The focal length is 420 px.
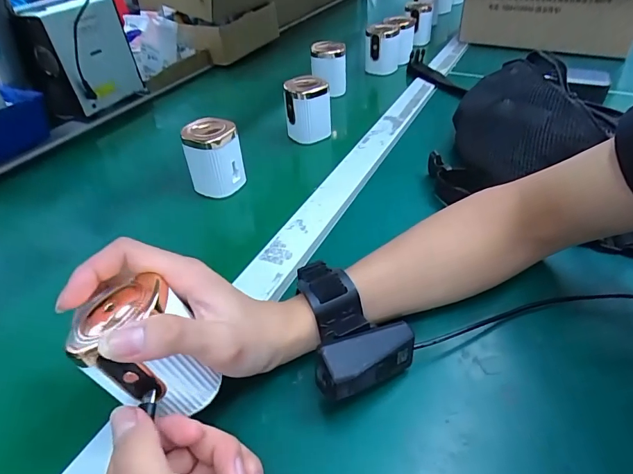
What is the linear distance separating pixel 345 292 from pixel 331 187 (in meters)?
0.213

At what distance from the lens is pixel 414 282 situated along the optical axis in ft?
1.025

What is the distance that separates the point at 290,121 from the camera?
0.569m

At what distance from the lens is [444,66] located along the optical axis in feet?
2.540

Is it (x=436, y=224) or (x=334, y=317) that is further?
(x=436, y=224)

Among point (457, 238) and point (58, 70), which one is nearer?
point (457, 238)

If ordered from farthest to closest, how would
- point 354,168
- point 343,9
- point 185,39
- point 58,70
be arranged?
1. point 343,9
2. point 185,39
3. point 58,70
4. point 354,168

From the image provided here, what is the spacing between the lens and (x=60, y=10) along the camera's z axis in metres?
0.579

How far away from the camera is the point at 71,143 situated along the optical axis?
64.2cm

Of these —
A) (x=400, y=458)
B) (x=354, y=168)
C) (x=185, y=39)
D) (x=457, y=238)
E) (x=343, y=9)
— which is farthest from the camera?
(x=343, y=9)

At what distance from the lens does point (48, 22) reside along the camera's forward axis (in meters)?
0.558

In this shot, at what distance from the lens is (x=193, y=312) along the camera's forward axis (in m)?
0.256

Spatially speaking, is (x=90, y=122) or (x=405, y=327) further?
(x=90, y=122)

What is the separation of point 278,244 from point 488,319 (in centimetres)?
19.6

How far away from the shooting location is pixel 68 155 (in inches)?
24.59

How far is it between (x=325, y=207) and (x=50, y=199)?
16.26 inches

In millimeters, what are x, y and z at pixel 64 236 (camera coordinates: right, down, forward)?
(-360, -1, 606)

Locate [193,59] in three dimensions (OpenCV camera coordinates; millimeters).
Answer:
(-233, -338, 804)

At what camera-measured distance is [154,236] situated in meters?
0.686

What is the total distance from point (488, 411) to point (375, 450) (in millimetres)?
83

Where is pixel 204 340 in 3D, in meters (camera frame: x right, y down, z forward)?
(-0.058, 0.053, 0.217)

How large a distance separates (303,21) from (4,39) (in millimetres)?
755

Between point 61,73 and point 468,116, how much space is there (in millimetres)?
551
